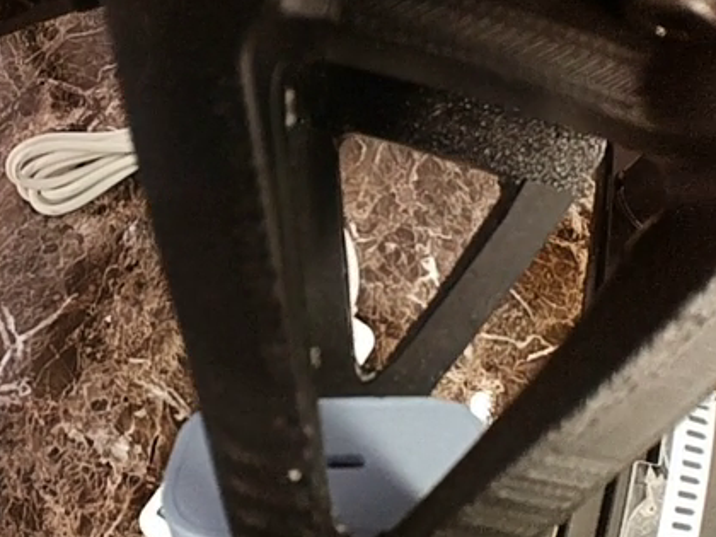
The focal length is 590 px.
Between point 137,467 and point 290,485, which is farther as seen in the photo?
point 137,467

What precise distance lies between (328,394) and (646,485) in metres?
0.315

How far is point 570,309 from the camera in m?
0.381

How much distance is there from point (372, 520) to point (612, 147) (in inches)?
17.54

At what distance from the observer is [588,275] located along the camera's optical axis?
394 mm

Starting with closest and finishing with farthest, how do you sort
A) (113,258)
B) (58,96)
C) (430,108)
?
(430,108)
(113,258)
(58,96)

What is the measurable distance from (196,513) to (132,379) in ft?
0.908

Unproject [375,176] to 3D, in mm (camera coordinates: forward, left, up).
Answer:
(394, -12, 62)

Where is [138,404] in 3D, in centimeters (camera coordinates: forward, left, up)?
(30.8, 12.2, -7.8)

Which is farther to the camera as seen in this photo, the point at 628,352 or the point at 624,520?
the point at 624,520

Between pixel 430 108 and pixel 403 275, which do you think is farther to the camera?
pixel 403 275

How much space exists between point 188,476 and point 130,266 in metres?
0.296

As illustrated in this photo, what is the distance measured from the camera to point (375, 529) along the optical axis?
6.1 cm

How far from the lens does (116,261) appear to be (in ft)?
1.108

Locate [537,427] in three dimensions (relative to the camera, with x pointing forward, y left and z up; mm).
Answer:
(47, -15, -13)

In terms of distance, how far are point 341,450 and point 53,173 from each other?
32.9 centimetres

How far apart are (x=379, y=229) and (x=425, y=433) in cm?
30.6

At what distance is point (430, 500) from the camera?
54mm

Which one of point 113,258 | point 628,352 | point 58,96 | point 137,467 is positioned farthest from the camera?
point 58,96

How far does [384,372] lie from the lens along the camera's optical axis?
115 mm

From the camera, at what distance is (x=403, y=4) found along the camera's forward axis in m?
0.038

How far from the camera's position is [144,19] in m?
0.034

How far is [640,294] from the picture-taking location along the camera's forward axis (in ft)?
0.148
